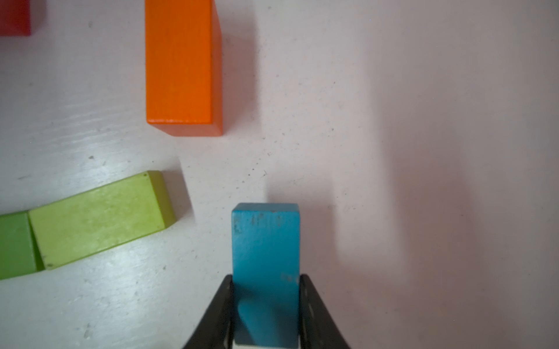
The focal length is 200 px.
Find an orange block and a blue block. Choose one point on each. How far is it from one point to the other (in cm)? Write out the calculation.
Orange block: at (183, 30), depth: about 8.8 cm
Blue block: at (265, 224), depth: about 8.3 cm
Offset across the image: about 8.9 cm
Depth offset = 8.8 - 8.3 = 0.5 cm
Total distance = sqrt(offset across the image^2 + depth offset^2) = sqrt(8.9^2 + 0.5^2) = 8.9 cm
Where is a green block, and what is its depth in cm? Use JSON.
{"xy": [125, 210], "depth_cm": 9.9}
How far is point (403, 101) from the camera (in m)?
0.13
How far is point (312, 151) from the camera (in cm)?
12.3
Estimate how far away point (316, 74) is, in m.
0.12
